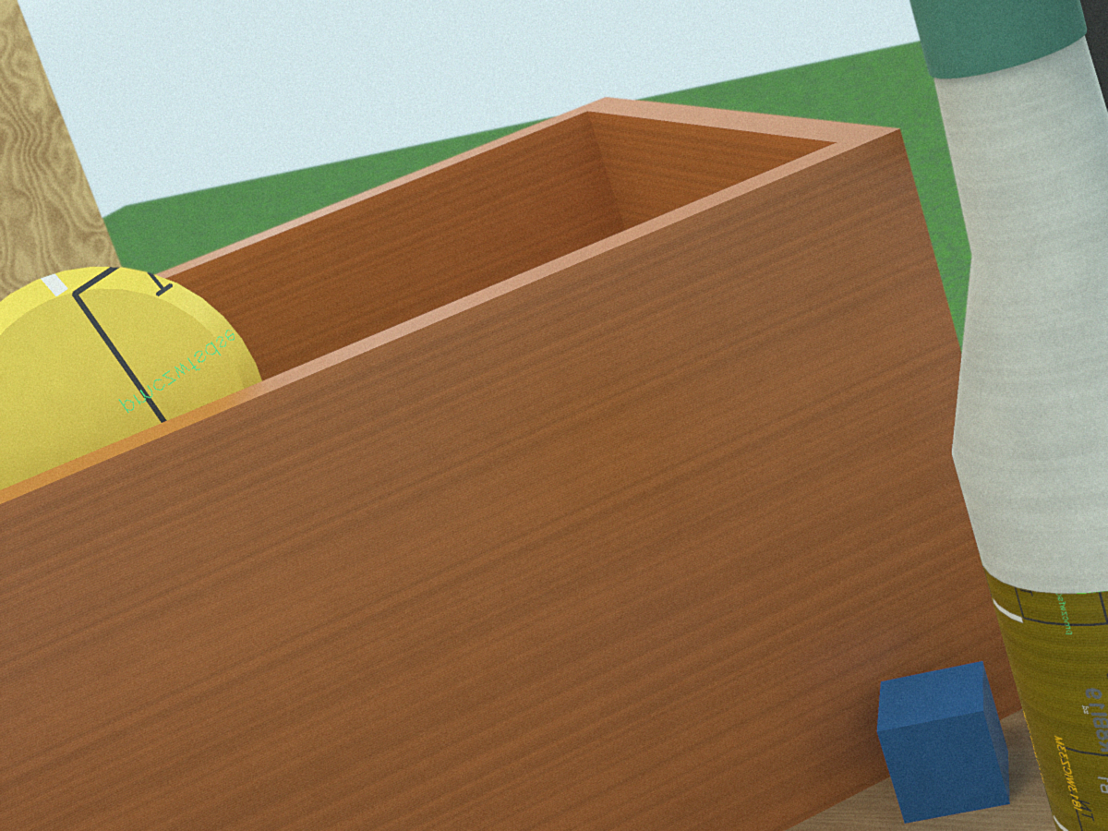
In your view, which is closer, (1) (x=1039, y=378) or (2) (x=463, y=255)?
(1) (x=1039, y=378)

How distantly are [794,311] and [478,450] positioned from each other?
0.093 meters

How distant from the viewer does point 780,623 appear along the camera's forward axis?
59.5 cm

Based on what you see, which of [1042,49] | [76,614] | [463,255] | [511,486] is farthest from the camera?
[463,255]

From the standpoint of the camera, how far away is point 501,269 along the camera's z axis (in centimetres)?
74.9

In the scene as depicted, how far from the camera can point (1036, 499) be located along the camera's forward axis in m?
0.419

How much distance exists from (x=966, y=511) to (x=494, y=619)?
0.139 m

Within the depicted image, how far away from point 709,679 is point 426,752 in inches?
3.15

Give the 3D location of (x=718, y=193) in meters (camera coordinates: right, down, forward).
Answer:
(0.043, -0.058, 0.578)

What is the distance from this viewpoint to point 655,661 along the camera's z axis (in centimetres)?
58.3

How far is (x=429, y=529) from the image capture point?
554 millimetres

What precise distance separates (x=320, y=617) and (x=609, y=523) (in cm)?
7.9

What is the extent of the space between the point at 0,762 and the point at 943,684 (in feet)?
0.807

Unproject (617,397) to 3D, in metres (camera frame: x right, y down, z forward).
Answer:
(0.016, -0.005, 0.566)

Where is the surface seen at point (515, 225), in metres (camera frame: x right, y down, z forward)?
(-0.013, -0.064, 0.748)

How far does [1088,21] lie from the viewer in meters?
0.528

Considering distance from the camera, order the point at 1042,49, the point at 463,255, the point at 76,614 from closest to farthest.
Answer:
the point at 1042,49
the point at 76,614
the point at 463,255

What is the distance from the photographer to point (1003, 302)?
0.420 metres

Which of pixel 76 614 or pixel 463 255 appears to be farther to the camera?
pixel 463 255

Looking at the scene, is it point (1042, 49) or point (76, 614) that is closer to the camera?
point (1042, 49)

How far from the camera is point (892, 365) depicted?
59.4 centimetres

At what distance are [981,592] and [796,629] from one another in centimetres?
5.8

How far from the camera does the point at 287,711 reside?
548 mm
